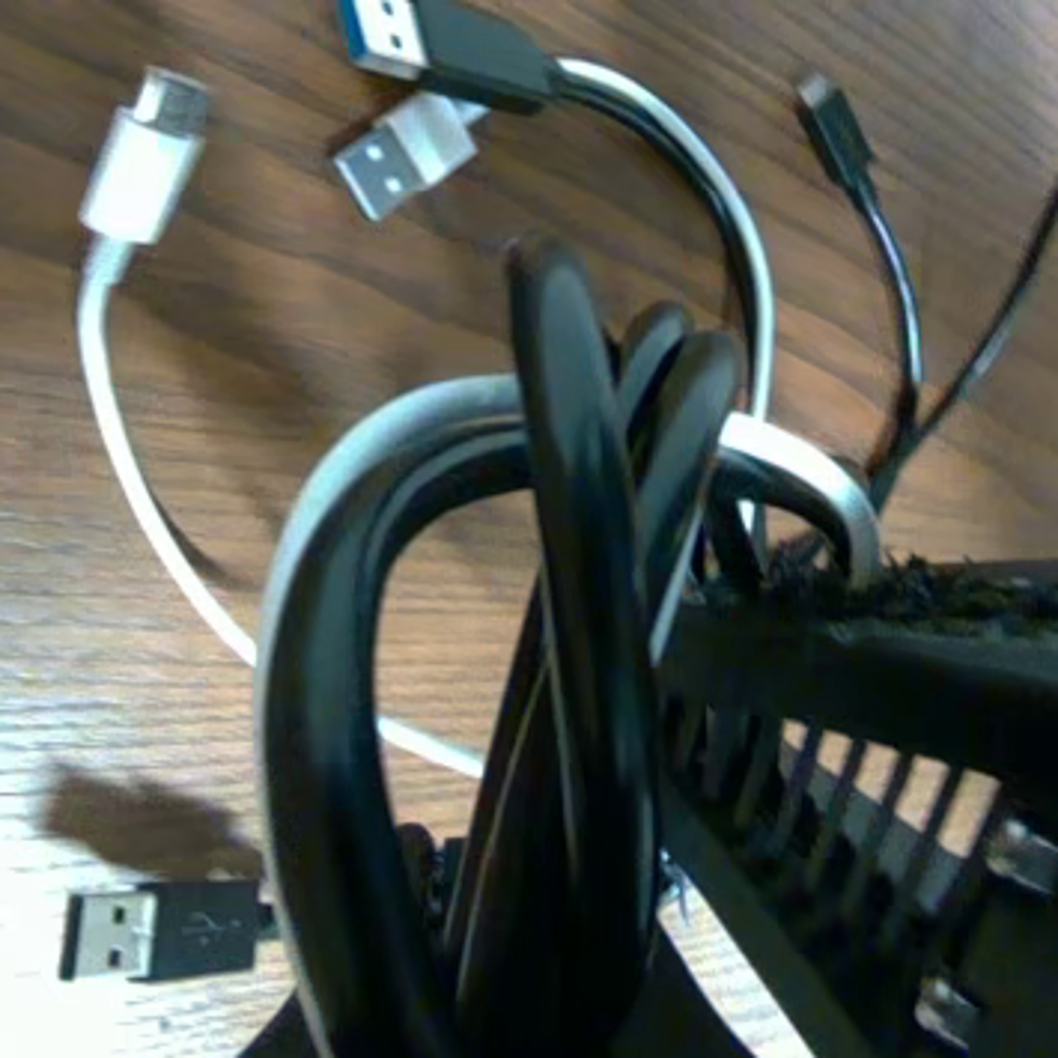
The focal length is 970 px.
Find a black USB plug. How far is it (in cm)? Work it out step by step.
Location: (156, 934)
Opposite edges: (164, 882), (167, 978)
Size in pixels = sqrt((167 - 164)^2 + (978 - 882)^2) = 96 px
Real size: about 1.7 cm
Distance from the camera = focal length * real size / size in pixels = 970 * 1.7 / 96 = 17.2 cm
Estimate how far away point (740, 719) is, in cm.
12.1
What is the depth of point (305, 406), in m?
0.170
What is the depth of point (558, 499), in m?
0.066
